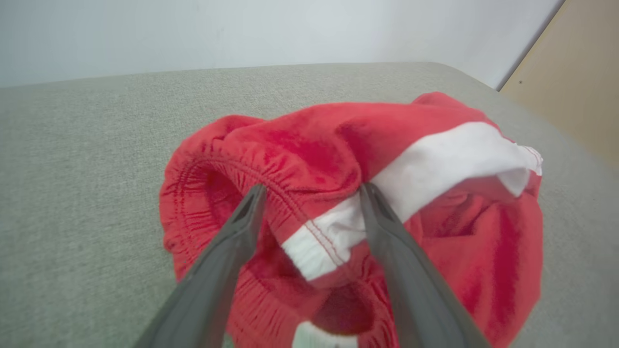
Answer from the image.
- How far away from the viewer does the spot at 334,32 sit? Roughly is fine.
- 50 cm
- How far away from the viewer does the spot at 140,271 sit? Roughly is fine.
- 11 cm
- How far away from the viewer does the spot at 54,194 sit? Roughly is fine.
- 12 cm
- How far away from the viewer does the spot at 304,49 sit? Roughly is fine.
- 49 cm
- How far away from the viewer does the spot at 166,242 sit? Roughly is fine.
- 11 cm
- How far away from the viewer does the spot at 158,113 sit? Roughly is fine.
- 18 cm
